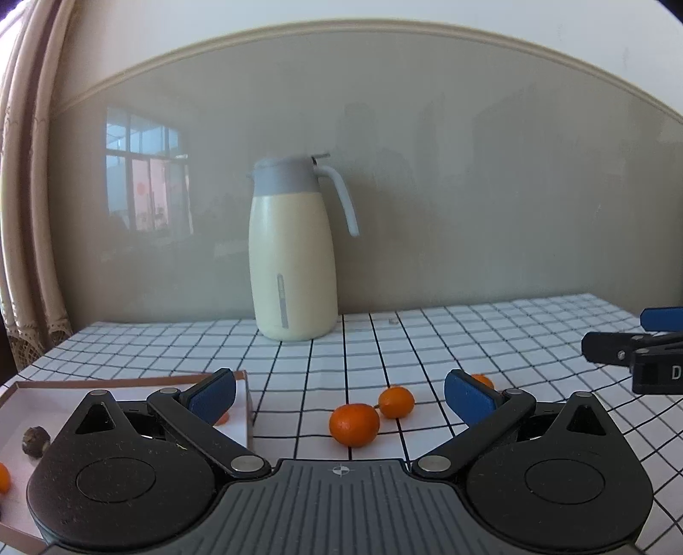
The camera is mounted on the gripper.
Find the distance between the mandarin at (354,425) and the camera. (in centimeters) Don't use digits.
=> Twenty-five centimetres
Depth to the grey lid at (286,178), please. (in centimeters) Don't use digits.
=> Forty-two centimetres
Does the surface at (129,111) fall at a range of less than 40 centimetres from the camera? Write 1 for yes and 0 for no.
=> 0
